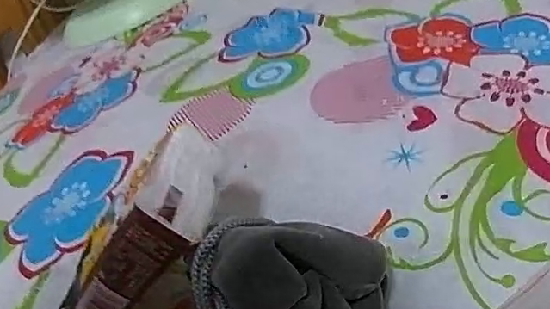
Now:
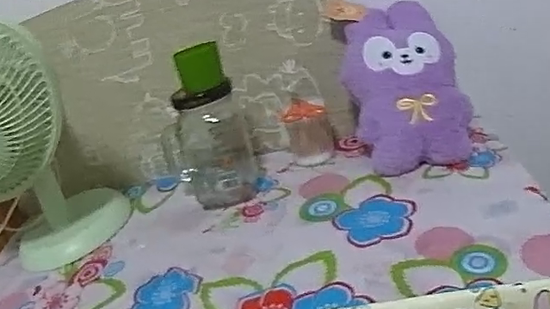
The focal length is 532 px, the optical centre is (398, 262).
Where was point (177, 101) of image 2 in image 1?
out of view
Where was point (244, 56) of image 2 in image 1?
out of view
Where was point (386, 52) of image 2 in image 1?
out of view
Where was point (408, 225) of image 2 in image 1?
out of view
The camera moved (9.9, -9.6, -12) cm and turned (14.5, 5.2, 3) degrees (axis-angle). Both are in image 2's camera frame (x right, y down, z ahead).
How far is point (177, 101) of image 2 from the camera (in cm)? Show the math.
Match in image 1: out of view, so can't triangulate
Estimated depth ~ 52.7 cm
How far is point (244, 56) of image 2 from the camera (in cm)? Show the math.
Match in image 1: out of view, so can't triangulate
Estimated depth ~ 64.2 cm
